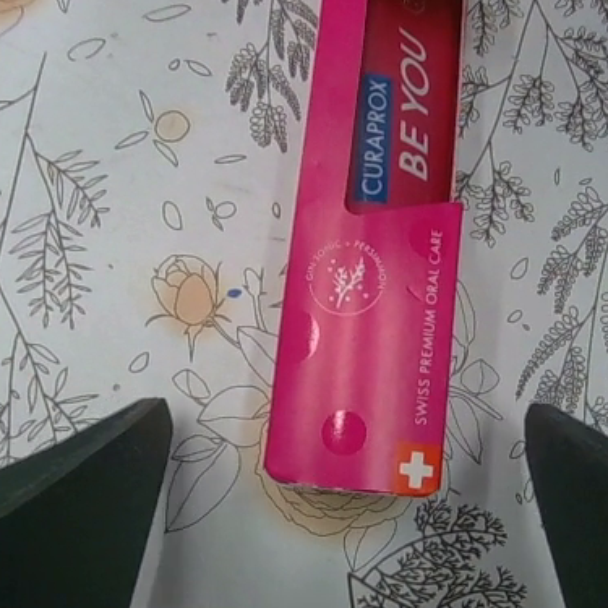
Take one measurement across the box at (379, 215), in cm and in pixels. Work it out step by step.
True span ≈ 3.5 cm
Edge pixels: (295, 208), (461, 222)
Apparent span = √((461 - 295)² + (222 - 208)²) = 167 px
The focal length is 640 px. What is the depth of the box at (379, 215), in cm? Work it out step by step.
Depth = focal length · true span / apparent span = 640 · 3.5 / 167 = 13.4 cm
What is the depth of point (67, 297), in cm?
16.2
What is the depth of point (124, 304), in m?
0.162
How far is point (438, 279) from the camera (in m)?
0.131
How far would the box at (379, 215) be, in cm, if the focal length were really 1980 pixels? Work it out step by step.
Depth = focal length · true span / apparent span = 1980 · 3.5 / 167 = 41.5 cm
